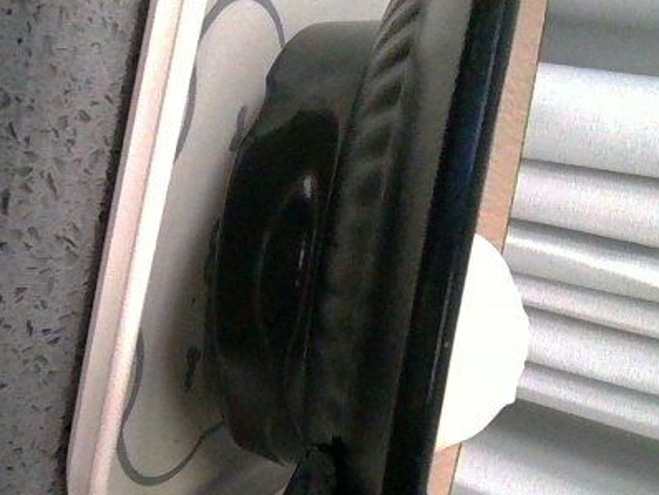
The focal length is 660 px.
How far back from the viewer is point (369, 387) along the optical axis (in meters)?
0.076

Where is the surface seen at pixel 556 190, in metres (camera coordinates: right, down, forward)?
(0.136, -0.033, 0.414)

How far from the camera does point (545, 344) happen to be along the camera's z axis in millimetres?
420

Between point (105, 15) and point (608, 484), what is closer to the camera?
point (105, 15)

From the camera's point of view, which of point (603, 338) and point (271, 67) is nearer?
point (271, 67)

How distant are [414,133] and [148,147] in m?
0.053

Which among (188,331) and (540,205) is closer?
(188,331)

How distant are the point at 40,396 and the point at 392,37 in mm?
82

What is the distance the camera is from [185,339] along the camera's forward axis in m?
0.146

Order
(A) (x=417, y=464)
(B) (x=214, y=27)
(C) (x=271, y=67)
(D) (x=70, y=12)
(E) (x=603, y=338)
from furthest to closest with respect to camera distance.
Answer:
(E) (x=603, y=338) → (C) (x=271, y=67) → (B) (x=214, y=27) → (D) (x=70, y=12) → (A) (x=417, y=464)

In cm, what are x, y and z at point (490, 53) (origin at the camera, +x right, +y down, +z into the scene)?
(1.5, -1.8, 6.6)

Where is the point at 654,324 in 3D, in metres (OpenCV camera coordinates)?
(0.188, 0.046, 0.396)

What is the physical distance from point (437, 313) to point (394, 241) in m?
0.011

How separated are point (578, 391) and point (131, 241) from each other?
365mm

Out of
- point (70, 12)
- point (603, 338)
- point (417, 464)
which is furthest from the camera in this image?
point (603, 338)

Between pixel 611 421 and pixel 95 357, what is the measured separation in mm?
376

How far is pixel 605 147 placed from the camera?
401 mm

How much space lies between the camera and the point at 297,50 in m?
0.147

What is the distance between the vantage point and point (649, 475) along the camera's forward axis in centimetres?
42.1

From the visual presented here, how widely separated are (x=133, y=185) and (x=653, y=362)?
36.8 cm

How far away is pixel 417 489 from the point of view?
0.069 meters

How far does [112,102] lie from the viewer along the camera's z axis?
0.113 metres

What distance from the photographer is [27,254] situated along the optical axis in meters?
0.102
